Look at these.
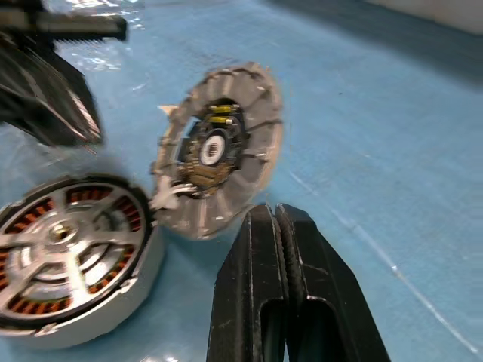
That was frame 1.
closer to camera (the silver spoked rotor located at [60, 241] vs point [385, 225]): The silver spoked rotor located at [60, 241]
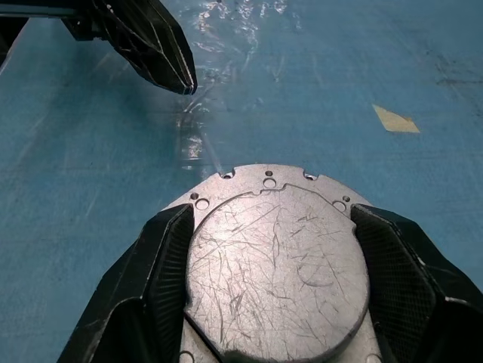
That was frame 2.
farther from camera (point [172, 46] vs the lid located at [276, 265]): Point [172, 46]
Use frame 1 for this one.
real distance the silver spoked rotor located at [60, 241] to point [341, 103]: 260mm
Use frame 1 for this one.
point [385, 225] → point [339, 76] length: 196mm
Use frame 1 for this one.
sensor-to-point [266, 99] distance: 131mm
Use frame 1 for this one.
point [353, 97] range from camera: 295mm
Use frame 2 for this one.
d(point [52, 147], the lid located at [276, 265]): 148mm
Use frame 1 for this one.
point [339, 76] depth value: 326mm
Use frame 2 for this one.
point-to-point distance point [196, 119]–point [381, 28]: 230mm
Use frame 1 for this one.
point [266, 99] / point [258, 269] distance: 86mm
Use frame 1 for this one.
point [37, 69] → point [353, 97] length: 267mm
